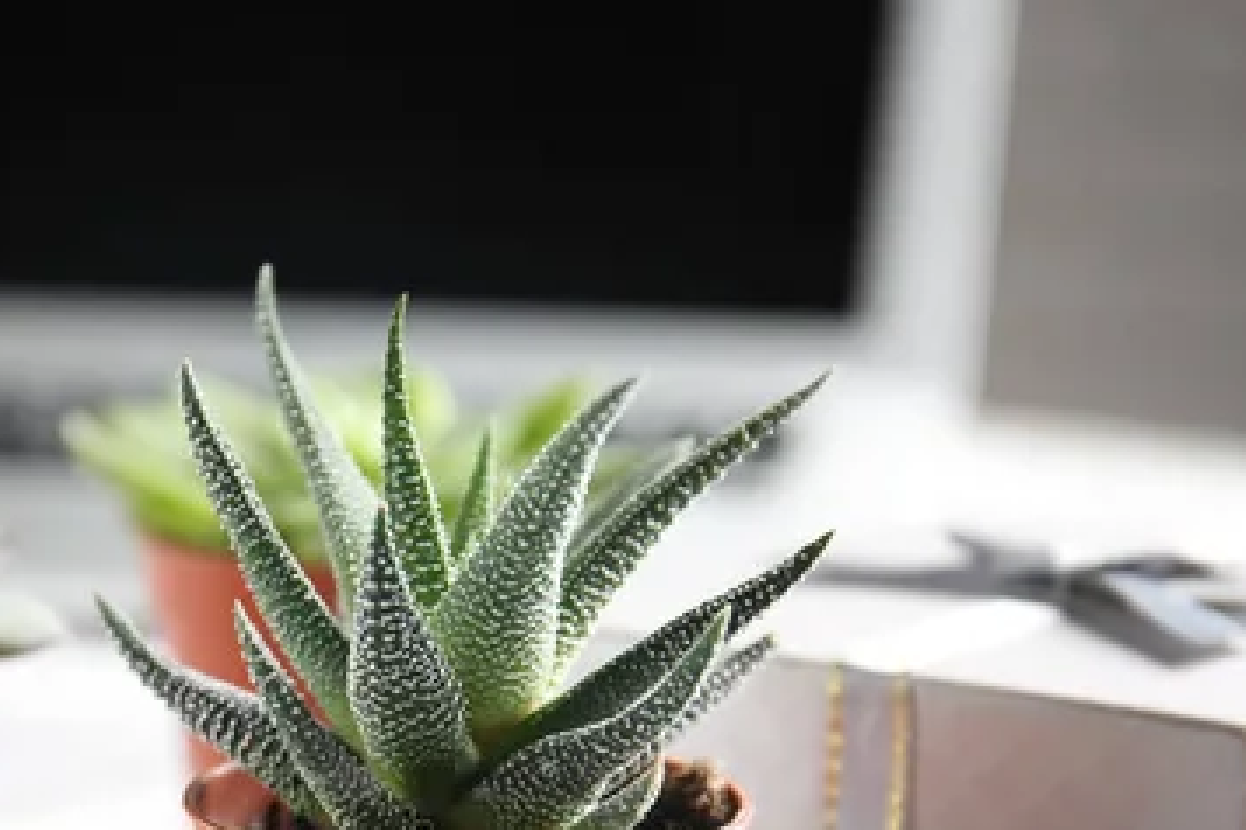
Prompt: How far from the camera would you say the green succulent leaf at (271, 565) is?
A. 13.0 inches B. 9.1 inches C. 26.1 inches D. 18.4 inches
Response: D. 18.4 inches

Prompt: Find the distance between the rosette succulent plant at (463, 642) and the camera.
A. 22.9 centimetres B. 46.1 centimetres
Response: B. 46.1 centimetres

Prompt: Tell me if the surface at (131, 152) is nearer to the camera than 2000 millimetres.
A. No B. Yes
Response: B. Yes

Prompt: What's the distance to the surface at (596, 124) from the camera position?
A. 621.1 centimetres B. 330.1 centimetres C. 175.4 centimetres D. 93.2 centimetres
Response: D. 93.2 centimetres

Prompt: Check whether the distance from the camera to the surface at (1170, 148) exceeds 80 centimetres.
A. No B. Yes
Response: B. Yes

